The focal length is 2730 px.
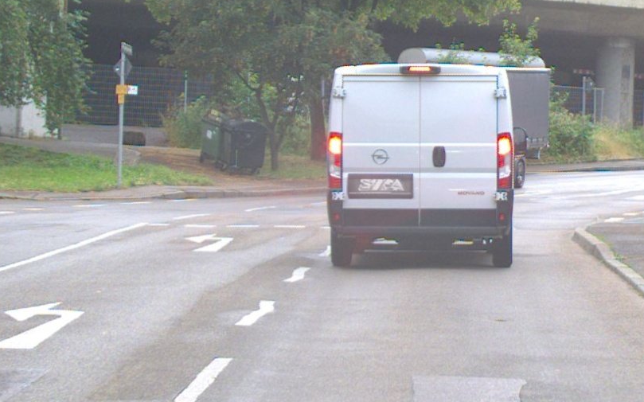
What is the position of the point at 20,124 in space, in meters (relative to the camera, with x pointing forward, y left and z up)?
(71.87, 7.90, 1.99)

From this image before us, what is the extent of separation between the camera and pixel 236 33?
233ft

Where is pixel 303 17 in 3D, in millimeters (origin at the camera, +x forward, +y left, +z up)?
(73046, 492, 4892)

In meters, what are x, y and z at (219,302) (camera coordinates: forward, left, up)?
(23.68, 0.88, -0.87)

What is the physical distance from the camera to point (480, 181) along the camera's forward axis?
94.8 feet

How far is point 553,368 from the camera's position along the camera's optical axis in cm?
1771

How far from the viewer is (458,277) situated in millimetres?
27440

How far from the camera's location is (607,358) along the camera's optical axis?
18456mm

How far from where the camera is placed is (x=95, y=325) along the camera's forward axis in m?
20.5

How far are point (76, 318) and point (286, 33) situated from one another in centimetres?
4988

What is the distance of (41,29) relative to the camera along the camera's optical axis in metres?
63.2

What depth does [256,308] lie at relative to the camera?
2263 centimetres

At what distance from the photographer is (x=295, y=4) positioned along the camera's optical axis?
2773 inches

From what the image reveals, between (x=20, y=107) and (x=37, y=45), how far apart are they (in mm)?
8408
